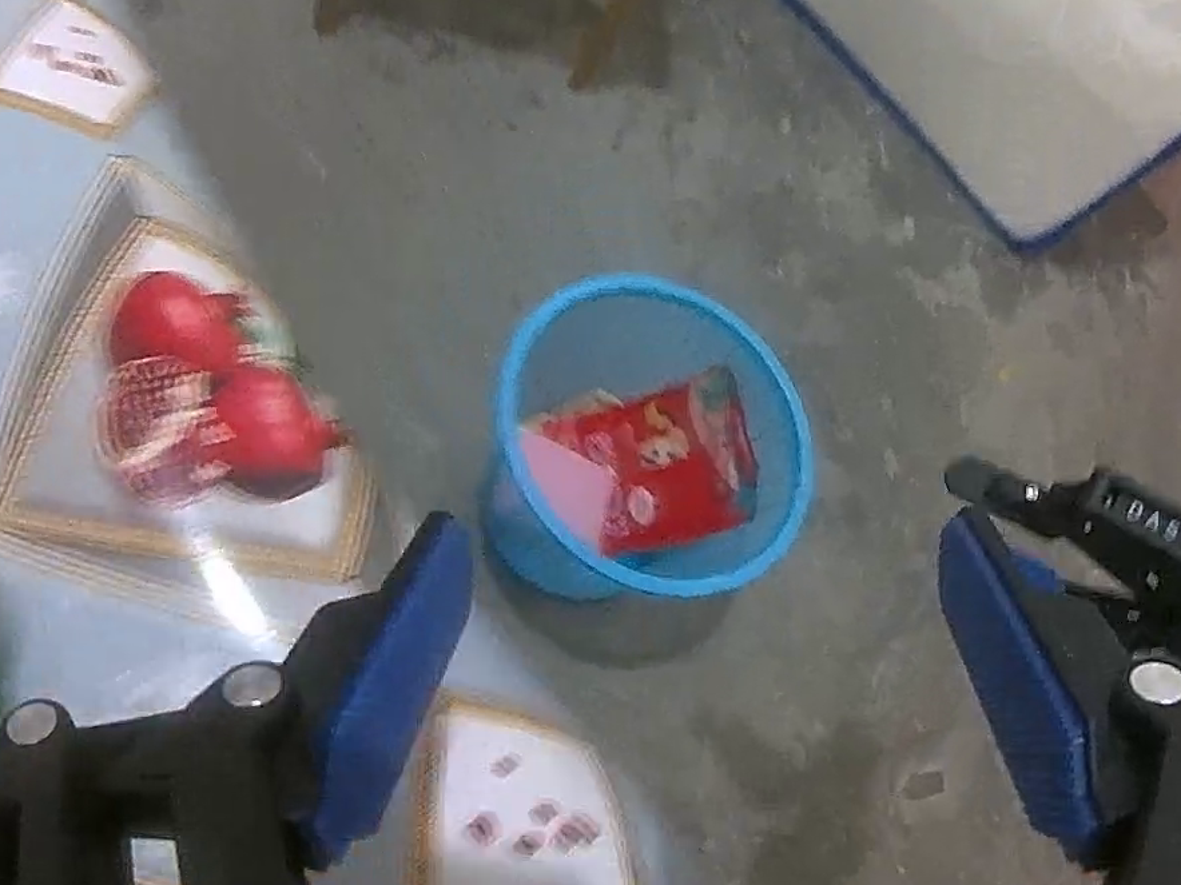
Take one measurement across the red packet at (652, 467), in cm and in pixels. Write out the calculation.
True size: about 13.5 cm
Endpoints: (634, 401), (674, 545)
Apparent size = sqrt((674 - 634)^2 + (545 - 401)^2) = 149 px
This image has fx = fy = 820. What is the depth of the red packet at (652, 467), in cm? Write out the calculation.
Distance from the camera = focal length * true size / apparent size = 820 * 13.5 / 149 = 74.3 cm
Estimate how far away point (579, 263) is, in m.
0.904
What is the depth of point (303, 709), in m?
0.071
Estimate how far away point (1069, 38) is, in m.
1.144
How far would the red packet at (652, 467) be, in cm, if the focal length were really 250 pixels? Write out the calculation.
Distance from the camera = focal length * true size / apparent size = 250 * 13.5 / 149 = 22.7 cm
